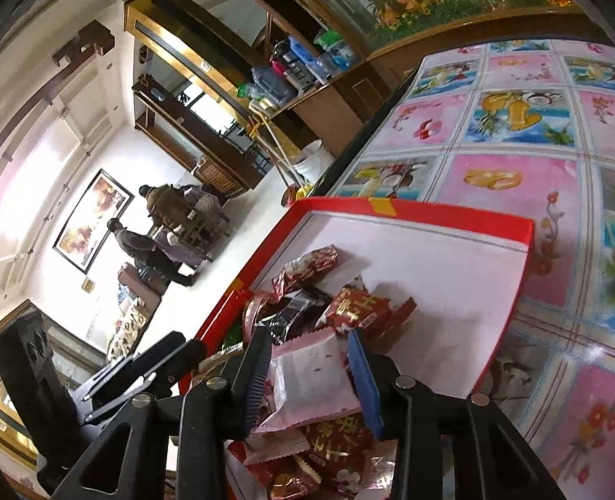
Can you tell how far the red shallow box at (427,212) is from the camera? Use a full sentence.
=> The range from the camera to the red shallow box at (427,212) is 171 mm.
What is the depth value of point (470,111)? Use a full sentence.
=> From the look of it, point (470,111) is 234 mm from the camera.
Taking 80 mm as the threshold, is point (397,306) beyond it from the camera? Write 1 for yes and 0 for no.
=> 1
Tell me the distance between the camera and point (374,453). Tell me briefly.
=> From the lens, point (374,453) is about 98 mm away.
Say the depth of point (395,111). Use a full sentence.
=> From the viewpoint of this photo, point (395,111) is 359 mm away.
